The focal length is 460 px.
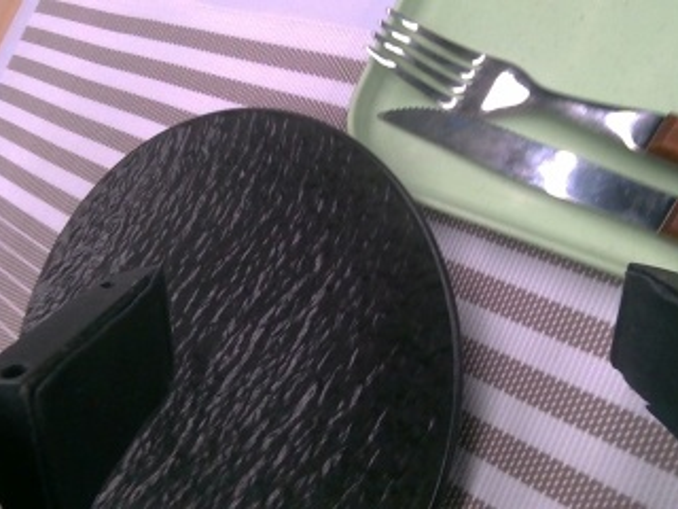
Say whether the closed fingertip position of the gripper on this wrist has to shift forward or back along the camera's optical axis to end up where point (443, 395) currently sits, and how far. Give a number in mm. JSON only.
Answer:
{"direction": "forward", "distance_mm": 23}

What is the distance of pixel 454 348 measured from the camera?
13.7 centimetres

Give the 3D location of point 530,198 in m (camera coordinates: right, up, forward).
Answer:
(0.066, 0.019, 0.157)

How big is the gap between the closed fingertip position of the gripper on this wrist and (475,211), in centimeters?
6.6

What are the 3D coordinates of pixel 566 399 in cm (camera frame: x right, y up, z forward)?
(7.1, -4.5, 14.2)

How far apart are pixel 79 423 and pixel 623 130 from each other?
16.2cm

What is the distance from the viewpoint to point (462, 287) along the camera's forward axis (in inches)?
6.41

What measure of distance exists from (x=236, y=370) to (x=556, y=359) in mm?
117

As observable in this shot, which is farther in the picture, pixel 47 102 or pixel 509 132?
pixel 47 102

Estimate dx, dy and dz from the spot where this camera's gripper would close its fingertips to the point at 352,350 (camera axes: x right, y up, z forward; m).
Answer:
(-0.006, -0.026, 0.048)

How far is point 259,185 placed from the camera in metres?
0.19

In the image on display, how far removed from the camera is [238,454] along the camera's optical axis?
0.568ft

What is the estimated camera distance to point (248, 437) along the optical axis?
17.4 cm

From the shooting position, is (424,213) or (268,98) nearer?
(424,213)

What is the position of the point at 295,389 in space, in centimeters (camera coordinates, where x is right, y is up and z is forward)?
(-1.6, -5.0, 17.0)

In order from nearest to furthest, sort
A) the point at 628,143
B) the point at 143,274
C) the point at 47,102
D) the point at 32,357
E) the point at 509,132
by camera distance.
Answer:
the point at 32,357 → the point at 143,274 → the point at 628,143 → the point at 509,132 → the point at 47,102

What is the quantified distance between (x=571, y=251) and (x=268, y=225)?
112mm

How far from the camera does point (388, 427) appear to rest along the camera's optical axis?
14.7cm

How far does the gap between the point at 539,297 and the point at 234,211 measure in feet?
0.41

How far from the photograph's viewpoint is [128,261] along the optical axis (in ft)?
0.71

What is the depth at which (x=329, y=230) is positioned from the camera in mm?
174

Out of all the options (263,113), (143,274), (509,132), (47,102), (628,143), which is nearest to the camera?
(143,274)

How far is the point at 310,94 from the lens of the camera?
21.1 cm

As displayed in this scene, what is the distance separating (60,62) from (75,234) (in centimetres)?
15.4

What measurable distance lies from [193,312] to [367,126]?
0.352ft

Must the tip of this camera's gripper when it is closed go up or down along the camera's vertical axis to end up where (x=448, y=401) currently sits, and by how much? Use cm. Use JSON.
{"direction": "down", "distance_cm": 3.6}

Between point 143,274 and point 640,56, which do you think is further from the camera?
point 640,56
